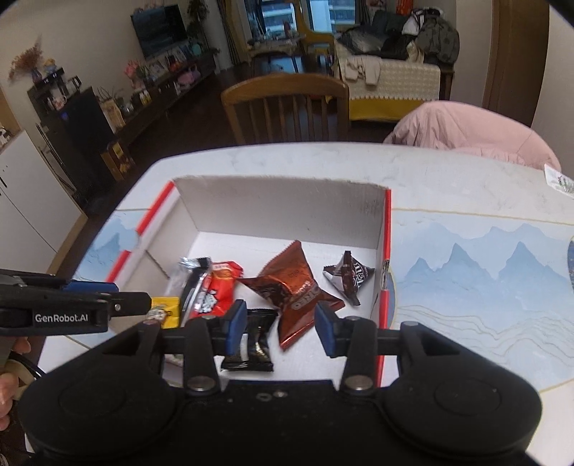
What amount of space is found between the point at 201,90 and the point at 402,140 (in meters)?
3.628

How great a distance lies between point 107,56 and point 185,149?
1.641m

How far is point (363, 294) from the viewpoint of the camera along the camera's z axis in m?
0.310

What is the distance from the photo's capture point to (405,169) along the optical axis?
43.9 cm

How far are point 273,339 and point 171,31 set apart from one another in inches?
172.69

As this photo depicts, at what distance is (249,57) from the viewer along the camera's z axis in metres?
2.755

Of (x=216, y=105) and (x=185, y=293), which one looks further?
(x=216, y=105)

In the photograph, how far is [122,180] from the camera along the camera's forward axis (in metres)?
2.051

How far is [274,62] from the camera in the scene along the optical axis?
331.0cm

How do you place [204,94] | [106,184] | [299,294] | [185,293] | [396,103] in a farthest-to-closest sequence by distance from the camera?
[204,94], [106,184], [396,103], [185,293], [299,294]

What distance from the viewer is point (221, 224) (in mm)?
391

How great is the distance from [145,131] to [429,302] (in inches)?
129.73

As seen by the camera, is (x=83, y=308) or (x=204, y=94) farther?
(x=204, y=94)

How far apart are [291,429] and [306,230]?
31.6cm

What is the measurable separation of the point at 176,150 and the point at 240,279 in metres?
2.317

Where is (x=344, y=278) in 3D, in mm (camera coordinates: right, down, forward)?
(70, 38, 293)

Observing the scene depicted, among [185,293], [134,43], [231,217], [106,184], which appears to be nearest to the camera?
[185,293]

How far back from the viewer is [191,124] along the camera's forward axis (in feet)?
8.295

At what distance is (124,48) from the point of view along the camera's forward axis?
2.077 m

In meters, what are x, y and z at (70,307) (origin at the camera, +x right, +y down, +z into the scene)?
(-0.113, 0.034, 0.106)

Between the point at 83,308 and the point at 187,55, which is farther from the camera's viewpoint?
the point at 187,55

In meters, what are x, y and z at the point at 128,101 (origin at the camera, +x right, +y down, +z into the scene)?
(-1.766, -1.649, 2.385)

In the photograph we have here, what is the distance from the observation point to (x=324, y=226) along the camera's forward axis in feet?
1.106
